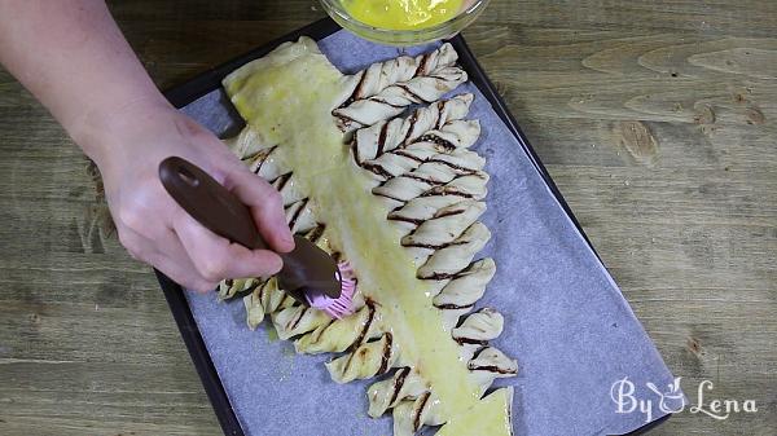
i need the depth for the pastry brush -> 81.7 cm, roughly.
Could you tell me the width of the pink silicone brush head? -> The pink silicone brush head: about 3.8 cm.
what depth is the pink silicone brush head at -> 102.4 cm from the camera.
